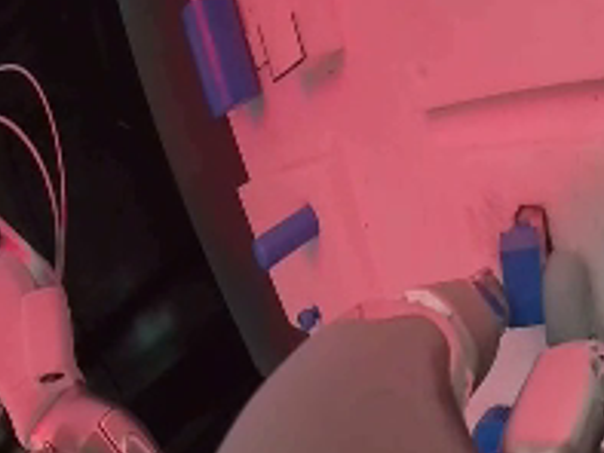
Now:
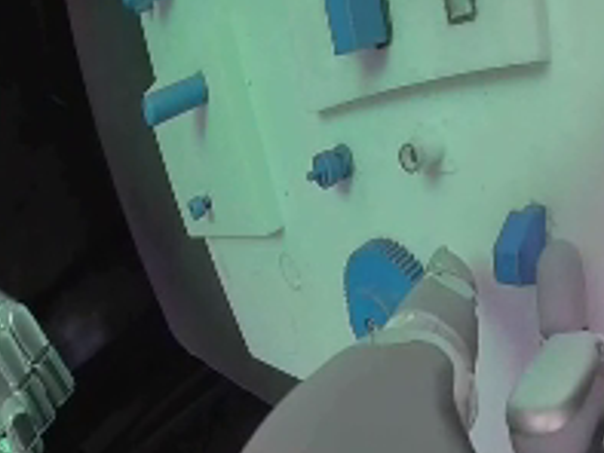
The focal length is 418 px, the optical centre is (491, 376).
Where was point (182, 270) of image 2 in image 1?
[275, 332]
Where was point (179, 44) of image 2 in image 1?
[276, 152]
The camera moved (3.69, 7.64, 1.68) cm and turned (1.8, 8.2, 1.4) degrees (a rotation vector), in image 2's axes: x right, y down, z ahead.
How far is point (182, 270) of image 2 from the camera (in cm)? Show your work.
In image 1: (275, 332)
Lens distortion: too large to triangulate
Depth ≈ 39.5 cm
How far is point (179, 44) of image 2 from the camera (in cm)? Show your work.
In image 1: (276, 152)
Lens distortion: too large to triangulate
Depth ≈ 20.4 cm
